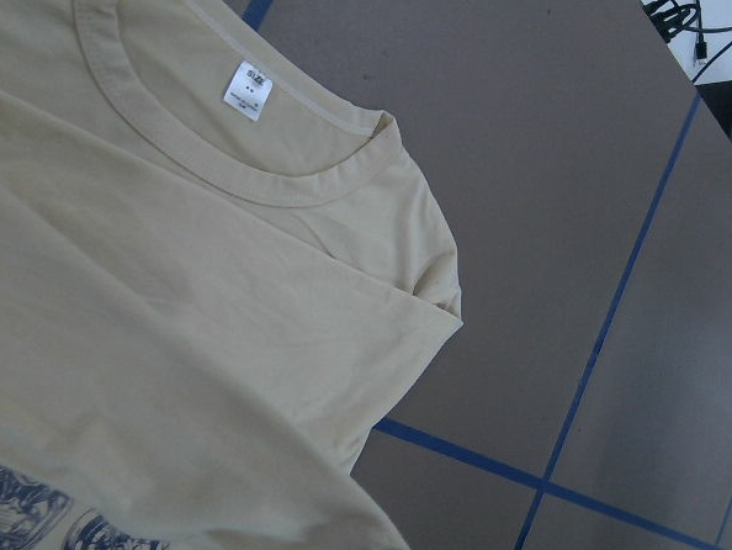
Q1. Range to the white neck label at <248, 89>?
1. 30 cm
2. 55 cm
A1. 1.

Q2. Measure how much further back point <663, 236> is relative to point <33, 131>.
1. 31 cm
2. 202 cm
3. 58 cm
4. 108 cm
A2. 1.

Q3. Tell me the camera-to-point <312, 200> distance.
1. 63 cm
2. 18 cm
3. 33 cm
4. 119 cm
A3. 3.

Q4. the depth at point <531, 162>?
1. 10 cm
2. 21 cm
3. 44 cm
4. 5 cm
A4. 3.

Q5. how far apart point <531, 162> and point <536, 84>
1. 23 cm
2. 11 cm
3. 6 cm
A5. 3.

